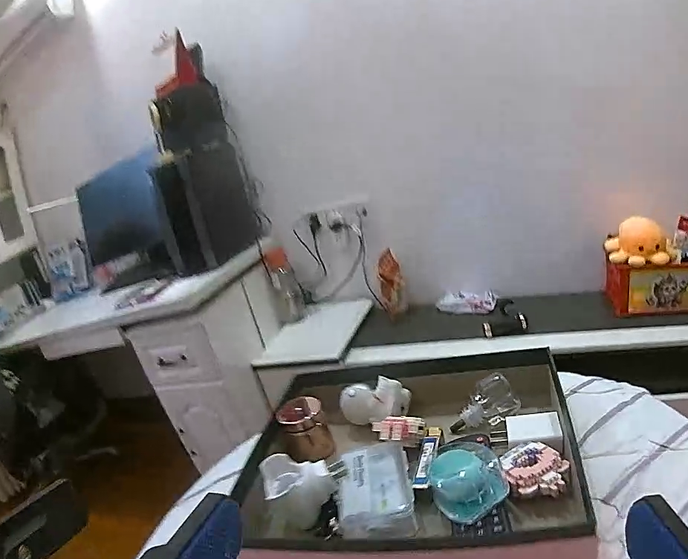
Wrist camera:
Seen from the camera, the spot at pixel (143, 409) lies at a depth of 224.0 cm.
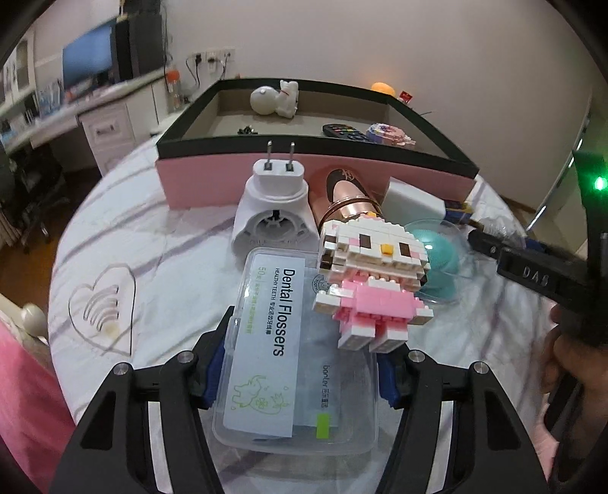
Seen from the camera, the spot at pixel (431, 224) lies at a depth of 15.8 cm.
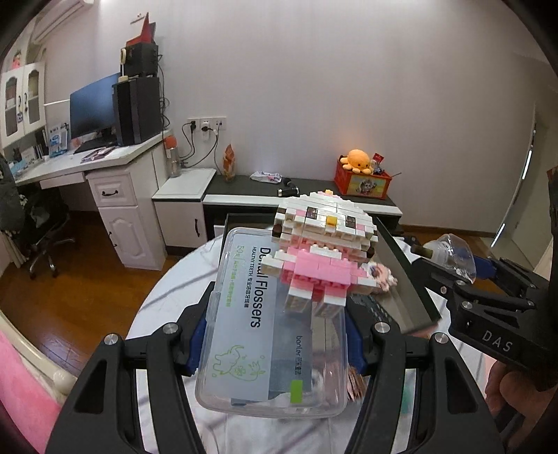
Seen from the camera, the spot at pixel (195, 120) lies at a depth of 115.3 cm.
